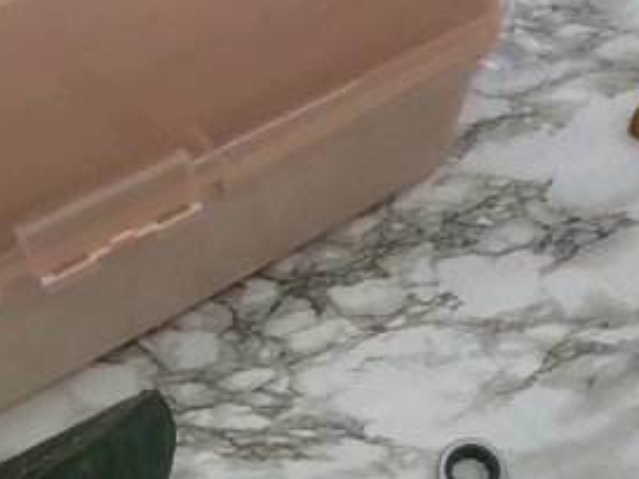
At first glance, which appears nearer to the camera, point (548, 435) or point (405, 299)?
point (548, 435)

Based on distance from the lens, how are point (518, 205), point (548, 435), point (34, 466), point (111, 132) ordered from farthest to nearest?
point (518, 205) > point (548, 435) > point (111, 132) > point (34, 466)

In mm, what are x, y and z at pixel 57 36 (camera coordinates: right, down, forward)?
(-83, -65, 323)

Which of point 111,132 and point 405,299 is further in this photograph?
point 405,299

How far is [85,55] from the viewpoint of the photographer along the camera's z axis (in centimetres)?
33.2

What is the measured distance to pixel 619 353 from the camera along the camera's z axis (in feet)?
1.518

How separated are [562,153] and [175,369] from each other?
0.258m

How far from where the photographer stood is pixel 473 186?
529 millimetres

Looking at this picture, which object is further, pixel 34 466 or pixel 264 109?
pixel 264 109

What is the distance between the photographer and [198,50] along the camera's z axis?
356mm

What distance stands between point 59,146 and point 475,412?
224mm

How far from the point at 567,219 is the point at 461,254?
68 millimetres

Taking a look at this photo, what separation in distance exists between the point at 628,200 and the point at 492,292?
0.109m

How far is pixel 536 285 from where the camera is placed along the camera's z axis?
48.8 cm

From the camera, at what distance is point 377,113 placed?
433 mm

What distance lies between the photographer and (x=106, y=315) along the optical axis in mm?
430

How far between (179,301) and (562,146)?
0.809ft

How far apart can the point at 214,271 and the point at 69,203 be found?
0.357ft

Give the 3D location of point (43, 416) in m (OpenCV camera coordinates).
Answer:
(-0.125, 0.082, 0.446)

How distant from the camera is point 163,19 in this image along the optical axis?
341mm

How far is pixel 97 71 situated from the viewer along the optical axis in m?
0.339

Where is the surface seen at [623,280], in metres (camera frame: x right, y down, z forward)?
(0.168, 0.022, 0.490)

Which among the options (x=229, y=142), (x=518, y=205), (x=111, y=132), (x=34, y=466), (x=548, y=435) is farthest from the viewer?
(x=518, y=205)
